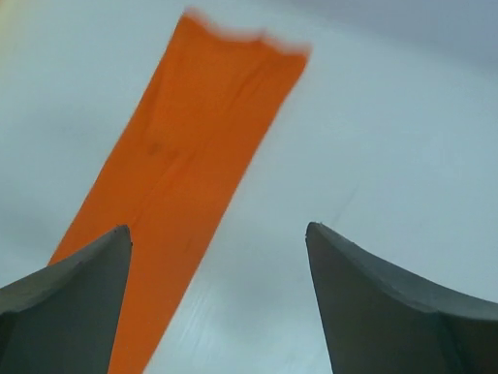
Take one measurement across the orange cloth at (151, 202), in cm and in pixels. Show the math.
Physical size ≈ 17.9 cm
Endpoints: (99, 175), (212, 234)
Size in the image = √((212 − 99)² + (234 − 175)²) = 127 px
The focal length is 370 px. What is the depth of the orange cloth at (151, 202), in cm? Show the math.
Distance = focal length × physical size / size in the image = 370 × 17.9 / 127 = 52.1 cm
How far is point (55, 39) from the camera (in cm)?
59.9
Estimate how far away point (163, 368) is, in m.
0.439
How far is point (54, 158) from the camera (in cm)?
53.4
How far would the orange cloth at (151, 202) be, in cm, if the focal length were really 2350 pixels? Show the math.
Distance = focal length × physical size / size in the image = 2350 × 17.9 / 127 = 331.2 cm
